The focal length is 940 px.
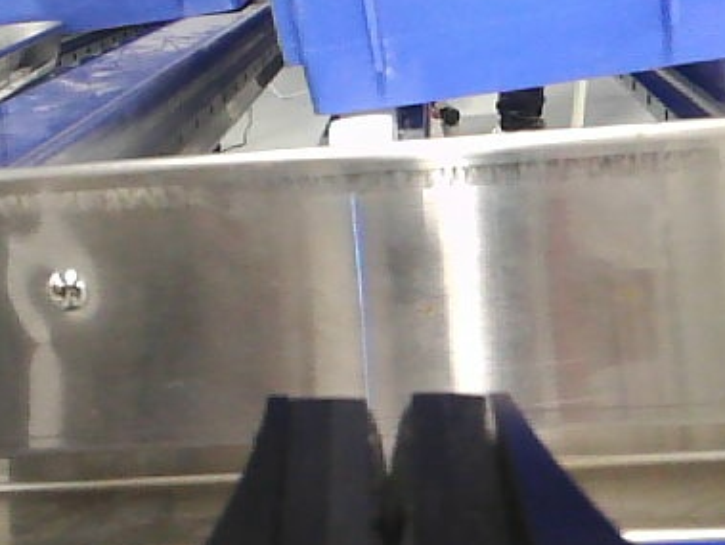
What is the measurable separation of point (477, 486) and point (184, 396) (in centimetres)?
13.0

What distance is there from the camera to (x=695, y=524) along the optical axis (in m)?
0.222

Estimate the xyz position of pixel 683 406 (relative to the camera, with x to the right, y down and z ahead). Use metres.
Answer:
(0.073, 0.030, 0.217)

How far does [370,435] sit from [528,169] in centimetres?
10.7

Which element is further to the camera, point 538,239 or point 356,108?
point 356,108

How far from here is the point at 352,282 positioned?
0.210 meters

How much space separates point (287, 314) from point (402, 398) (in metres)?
0.032

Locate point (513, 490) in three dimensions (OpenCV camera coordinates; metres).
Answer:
(0.015, 0.022, 0.096)

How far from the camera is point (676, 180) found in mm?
199

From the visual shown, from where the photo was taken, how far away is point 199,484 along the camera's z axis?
0.229m

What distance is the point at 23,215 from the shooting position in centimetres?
20.6

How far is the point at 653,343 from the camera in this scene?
0.211 meters

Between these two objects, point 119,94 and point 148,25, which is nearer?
point 119,94

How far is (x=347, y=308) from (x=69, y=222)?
0.063 meters

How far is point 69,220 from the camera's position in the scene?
20.6cm

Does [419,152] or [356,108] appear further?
[356,108]

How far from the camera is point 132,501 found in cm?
23.2

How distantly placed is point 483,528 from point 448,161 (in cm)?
11.9

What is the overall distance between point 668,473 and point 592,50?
161mm

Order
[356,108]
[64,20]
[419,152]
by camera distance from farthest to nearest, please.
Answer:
[64,20], [356,108], [419,152]

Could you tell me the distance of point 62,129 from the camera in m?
0.277

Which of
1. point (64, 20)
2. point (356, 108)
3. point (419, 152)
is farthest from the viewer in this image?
point (64, 20)

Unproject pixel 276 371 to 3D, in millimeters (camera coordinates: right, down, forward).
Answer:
(-19, 22, 214)
